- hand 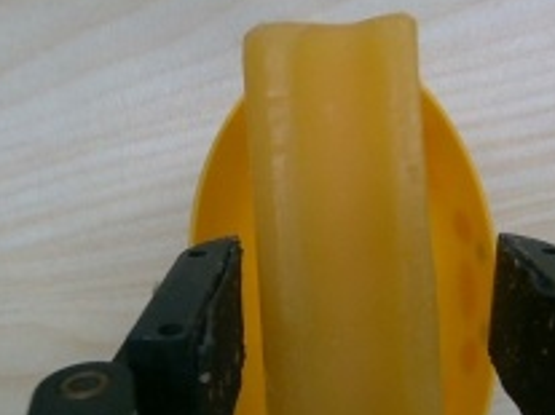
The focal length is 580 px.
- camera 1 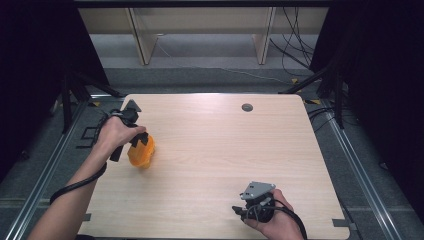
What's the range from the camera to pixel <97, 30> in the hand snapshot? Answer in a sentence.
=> Seen from the camera, pixel <97, 30> in the hand snapshot lies at a depth of 19.4 cm.
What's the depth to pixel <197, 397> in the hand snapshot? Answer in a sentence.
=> The depth of pixel <197, 397> in the hand snapshot is 7.1 cm.
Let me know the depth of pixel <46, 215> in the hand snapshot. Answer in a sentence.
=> The camera depth at pixel <46, 215> in the hand snapshot is 19.4 cm.
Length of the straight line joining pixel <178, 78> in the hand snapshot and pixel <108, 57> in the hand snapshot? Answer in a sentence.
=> The straight-line distance between pixel <178, 78> in the hand snapshot and pixel <108, 57> in the hand snapshot is 2.3 cm.
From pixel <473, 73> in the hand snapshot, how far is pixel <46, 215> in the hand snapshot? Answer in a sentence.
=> The 3D distance between pixel <473, 73> in the hand snapshot and pixel <46, 215> in the hand snapshot comes to 14.6 cm.
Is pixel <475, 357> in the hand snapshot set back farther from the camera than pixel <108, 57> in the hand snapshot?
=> No
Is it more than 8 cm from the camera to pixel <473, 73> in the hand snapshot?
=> Yes
